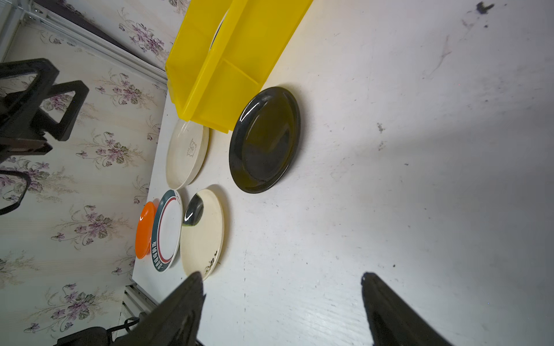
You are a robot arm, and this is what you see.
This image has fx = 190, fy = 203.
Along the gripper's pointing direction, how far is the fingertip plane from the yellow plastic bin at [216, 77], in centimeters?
roughly 25.3 centimeters

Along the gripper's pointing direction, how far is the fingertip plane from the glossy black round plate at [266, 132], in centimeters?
roughly 23.1 centimeters

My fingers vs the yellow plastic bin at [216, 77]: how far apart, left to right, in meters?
0.091 meters left

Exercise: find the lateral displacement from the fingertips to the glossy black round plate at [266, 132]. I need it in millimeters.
18 millimeters left

